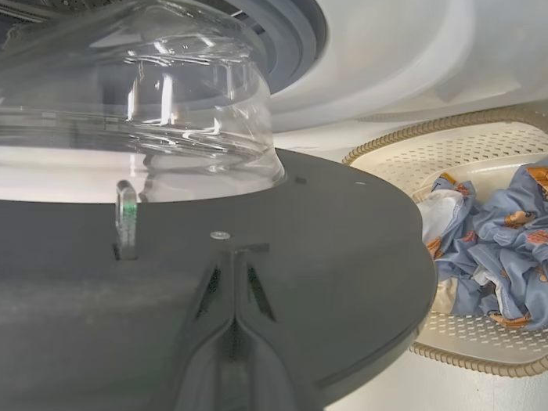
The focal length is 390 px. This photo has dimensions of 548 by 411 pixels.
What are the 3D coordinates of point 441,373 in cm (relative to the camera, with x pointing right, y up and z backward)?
(23.1, -23.3, -57.7)

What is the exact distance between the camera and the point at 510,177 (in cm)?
48.1

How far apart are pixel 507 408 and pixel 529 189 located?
0.259 meters

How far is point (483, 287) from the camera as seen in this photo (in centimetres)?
46.1

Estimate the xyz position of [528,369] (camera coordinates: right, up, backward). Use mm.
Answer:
(223, -145, -372)

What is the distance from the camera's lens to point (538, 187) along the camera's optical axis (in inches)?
17.68

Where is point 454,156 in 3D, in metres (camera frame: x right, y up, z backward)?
(0.208, 0.057, -0.482)

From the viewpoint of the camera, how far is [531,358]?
0.379 metres

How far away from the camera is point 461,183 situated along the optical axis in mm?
512

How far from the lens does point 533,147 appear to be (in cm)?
42.8

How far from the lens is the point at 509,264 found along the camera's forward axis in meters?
0.438

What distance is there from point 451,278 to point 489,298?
0.139ft

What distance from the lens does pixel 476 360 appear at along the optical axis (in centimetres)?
41.0

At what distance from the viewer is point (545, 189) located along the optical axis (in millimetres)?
442
